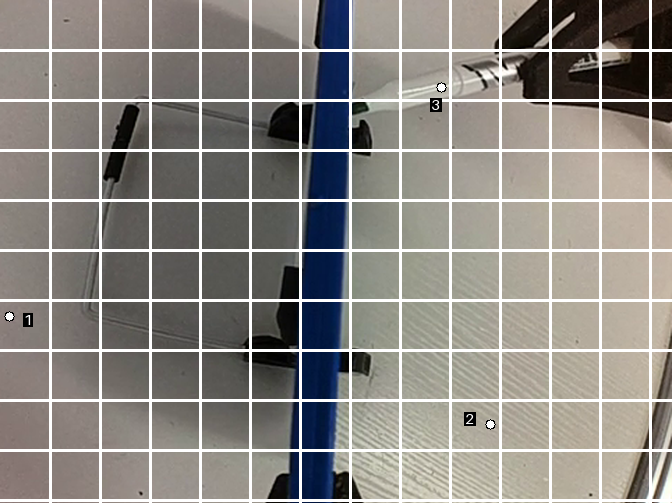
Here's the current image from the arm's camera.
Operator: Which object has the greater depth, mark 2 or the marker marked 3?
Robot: mark 2
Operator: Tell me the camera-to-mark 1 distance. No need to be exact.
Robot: 24 cm
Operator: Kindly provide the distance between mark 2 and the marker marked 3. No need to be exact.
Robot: 25 cm
